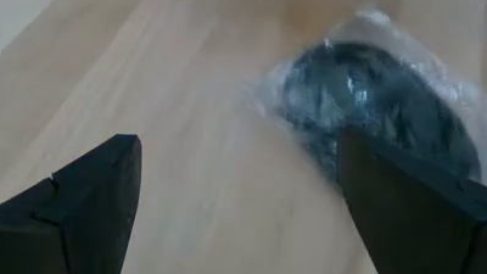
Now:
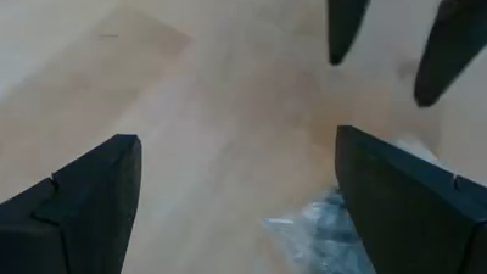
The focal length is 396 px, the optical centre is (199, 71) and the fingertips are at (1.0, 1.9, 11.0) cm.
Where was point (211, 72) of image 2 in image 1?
out of view
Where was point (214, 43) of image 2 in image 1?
out of view
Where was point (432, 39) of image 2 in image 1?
out of view
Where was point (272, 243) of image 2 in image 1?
[248, 101]
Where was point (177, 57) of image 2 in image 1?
out of view
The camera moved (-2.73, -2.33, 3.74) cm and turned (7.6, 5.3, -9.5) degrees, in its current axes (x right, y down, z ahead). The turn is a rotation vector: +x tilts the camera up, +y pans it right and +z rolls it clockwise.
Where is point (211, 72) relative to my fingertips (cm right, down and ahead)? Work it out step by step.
In image 1: out of view, so can't triangulate
Estimated depth ≈ 20.6 cm
Right of the camera = (x - centre x) * depth / focal length = (211 - 199) * 20.6 / 396 = 0.6 cm
Down from the camera = (y - centre y) * depth / focal length = (72 - 71) * 20.6 / 396 = 0.1 cm
From the fingertips = (right, down, depth) - fingertips = (0.6, 0.1, 20.6) - (1.0, 1.9, 11.0) = (-0.4, -1.8, 9.6) cm
Between the fingers? no
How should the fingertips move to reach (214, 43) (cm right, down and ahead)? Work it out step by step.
In image 1: out of view, so can't triangulate
Estimated depth ≈ 22.2 cm
Right of the camera = (x - centre x) * depth / focal length = (214 - 199) * 22.2 / 396 = 0.8 cm
Down from the camera = (y - centre y) * depth / focal length = (43 - 71) * 22.2 / 396 = -1.6 cm
From the fingertips = (right, down, depth) - fingertips = (0.8, -1.6, 22.2) - (1.0, 1.9, 11.0) = (-0.2, -3.5, 11.2) cm
Between the fingers? no
